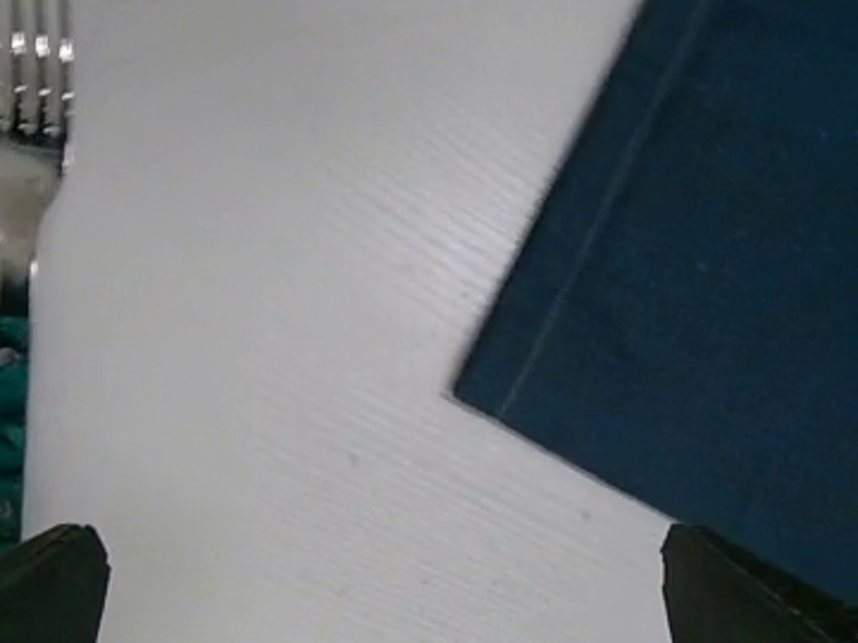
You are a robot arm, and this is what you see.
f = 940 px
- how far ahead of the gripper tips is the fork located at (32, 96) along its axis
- 174 mm
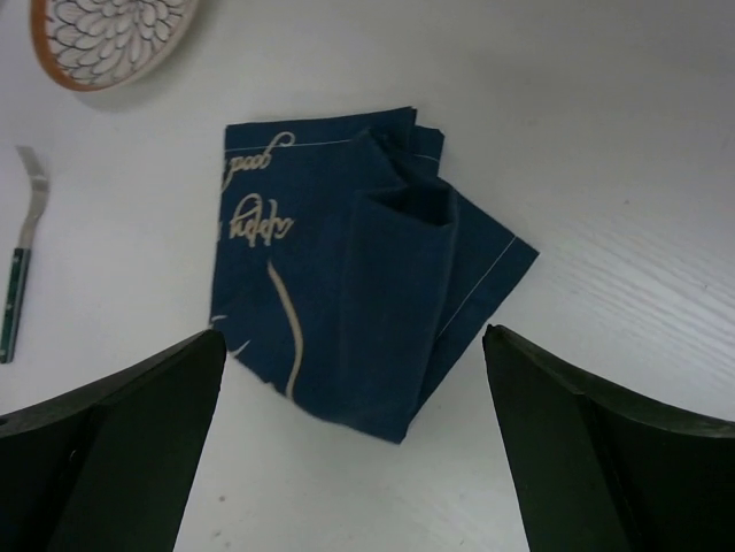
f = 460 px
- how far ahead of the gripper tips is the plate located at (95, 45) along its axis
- 362 mm
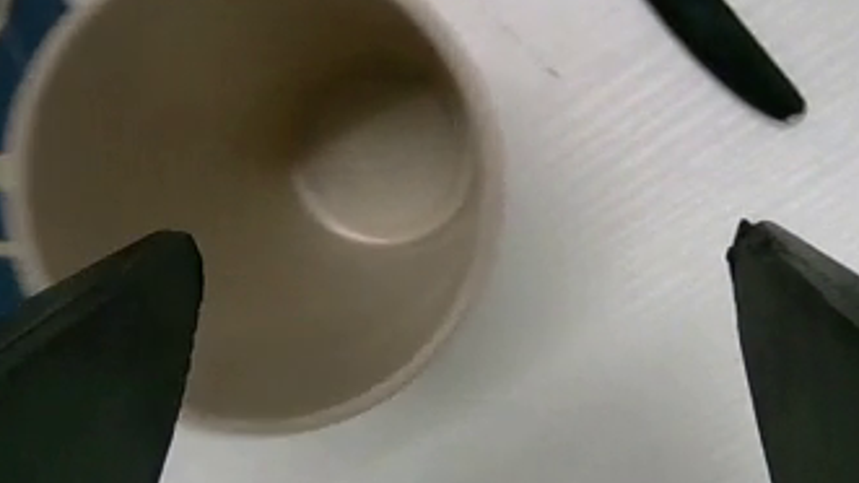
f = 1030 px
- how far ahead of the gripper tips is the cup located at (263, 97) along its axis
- 95 mm
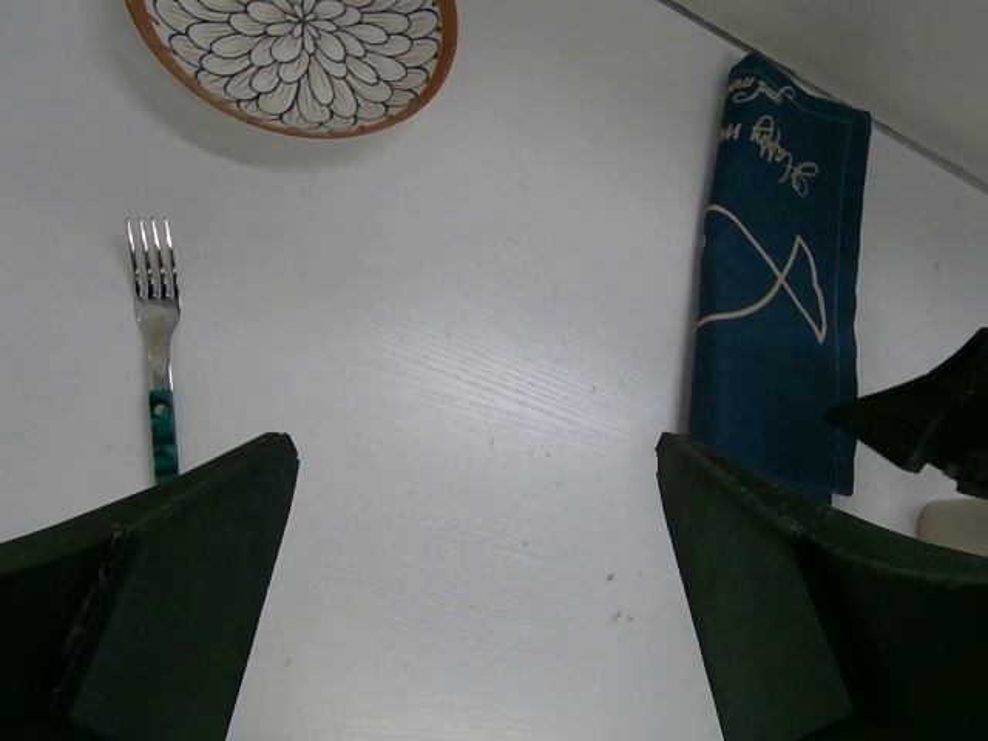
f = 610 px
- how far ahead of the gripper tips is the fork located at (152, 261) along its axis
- 198 mm
